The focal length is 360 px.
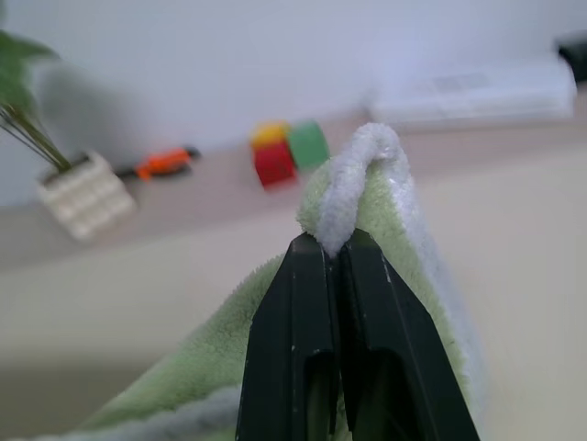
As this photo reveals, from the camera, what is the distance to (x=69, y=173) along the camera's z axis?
1.444 ft

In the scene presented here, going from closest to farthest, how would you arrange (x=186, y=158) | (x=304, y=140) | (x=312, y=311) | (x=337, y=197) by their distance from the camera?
(x=312, y=311) → (x=337, y=197) → (x=304, y=140) → (x=186, y=158)

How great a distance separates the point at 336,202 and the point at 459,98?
0.36 metres

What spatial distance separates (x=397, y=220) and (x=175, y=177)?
46.0cm

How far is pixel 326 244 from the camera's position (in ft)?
0.27

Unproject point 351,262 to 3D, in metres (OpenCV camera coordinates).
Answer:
(0.012, 0.009, 0.074)

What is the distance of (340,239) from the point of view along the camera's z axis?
0.08m

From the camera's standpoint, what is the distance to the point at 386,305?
0.213 ft

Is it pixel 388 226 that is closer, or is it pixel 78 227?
pixel 388 226

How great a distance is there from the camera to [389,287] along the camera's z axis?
0.07 meters

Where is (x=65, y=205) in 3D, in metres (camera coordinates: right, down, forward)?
(-0.267, -0.017, 0.429)

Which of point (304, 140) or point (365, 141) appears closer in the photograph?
point (365, 141)

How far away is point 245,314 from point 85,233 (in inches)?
16.81

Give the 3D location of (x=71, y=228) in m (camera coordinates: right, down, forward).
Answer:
(-0.268, 0.011, 0.443)

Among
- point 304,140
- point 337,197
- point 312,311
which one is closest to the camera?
point 312,311

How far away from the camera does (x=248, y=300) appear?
0.10 meters

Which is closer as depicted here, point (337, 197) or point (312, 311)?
point (312, 311)

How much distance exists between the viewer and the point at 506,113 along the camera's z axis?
0.37 metres

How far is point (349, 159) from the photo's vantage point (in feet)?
0.32

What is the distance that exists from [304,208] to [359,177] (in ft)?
0.05

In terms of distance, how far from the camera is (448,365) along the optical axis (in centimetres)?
5.9
